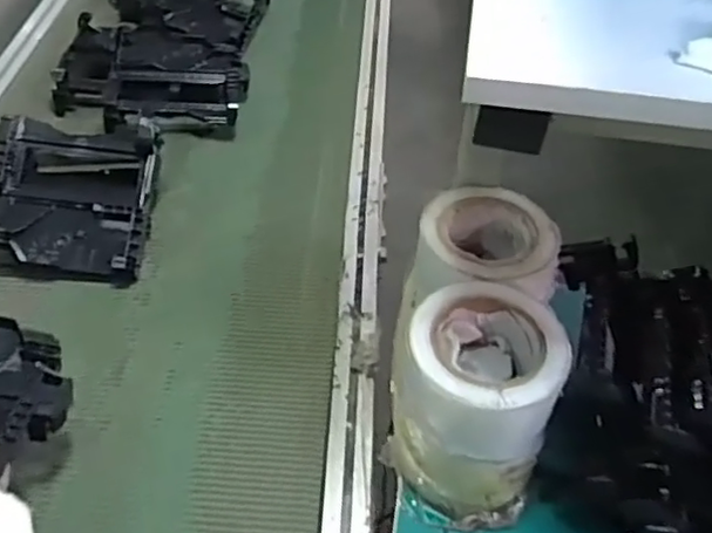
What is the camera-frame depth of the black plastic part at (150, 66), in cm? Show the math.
Edges: (56, 65), (239, 108)
Physical span across the view ≈ 25.7 cm
Span in pixels = √((239 − 56)² + (108 − 65)²) = 188 px
Focal length ≈ 740 px
Depth = focal length × physical span / span in pixels = 740 × 25.7 / 188 = 101.2 cm
